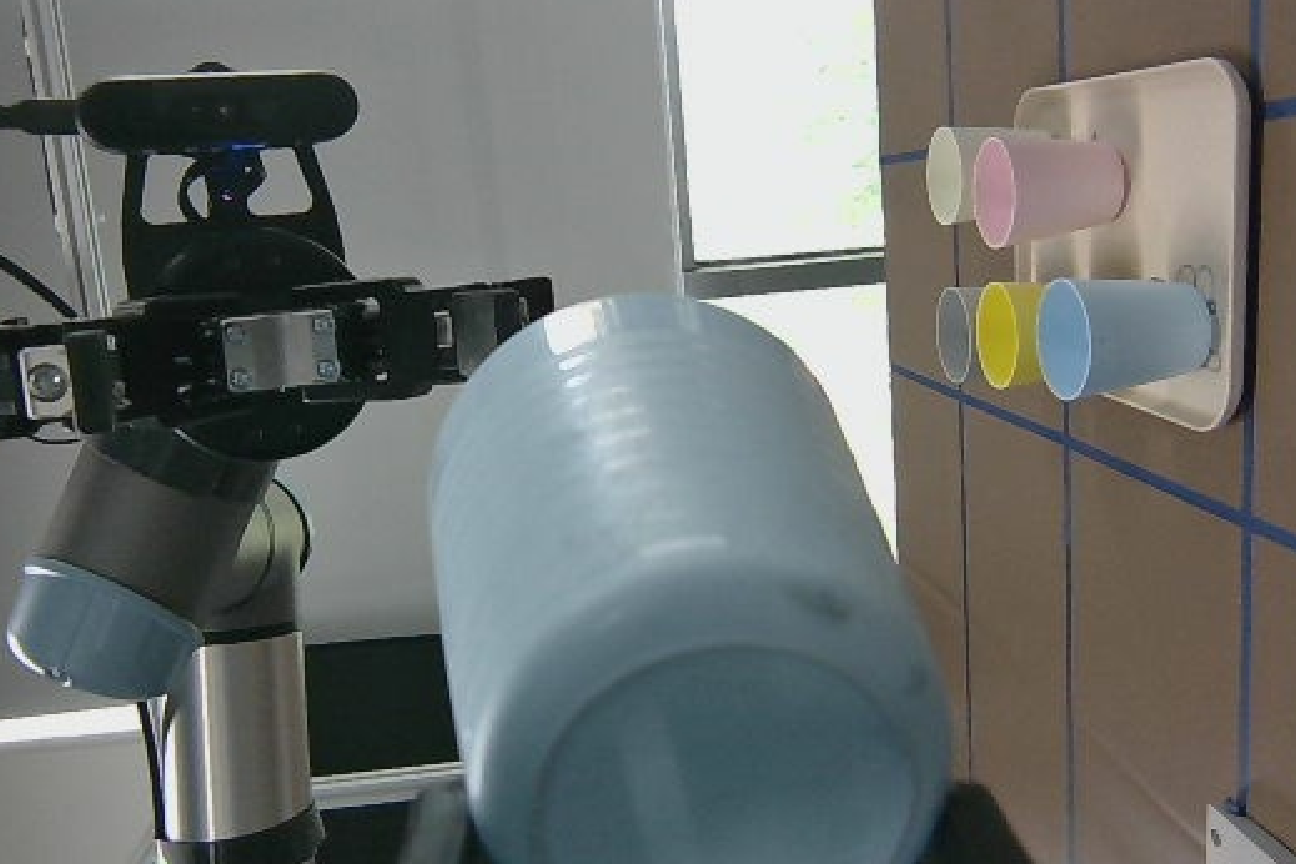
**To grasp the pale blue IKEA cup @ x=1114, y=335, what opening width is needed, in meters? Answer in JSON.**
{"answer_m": 0.066}

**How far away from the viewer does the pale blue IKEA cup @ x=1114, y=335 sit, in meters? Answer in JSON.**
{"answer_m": 0.687}

